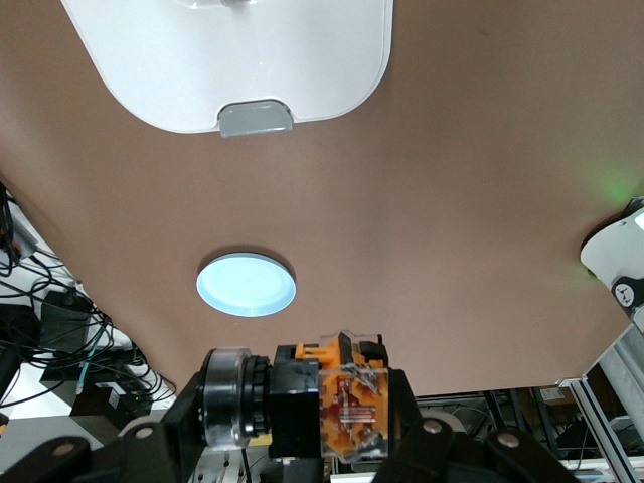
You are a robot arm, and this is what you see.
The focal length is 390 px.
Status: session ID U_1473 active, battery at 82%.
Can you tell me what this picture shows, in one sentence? A brown surface holds a pale blue round disc and a large white object with a grey tab, with black gripper parts in the foreground and tangled cables on the left.
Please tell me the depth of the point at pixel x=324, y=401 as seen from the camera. Around 132 millimetres.
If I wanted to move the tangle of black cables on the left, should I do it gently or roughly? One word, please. Gently
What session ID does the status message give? Session ID U_1473
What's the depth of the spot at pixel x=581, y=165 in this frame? Around 579 millimetres.
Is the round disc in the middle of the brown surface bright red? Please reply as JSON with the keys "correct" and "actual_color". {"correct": false, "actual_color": "pale blue"}
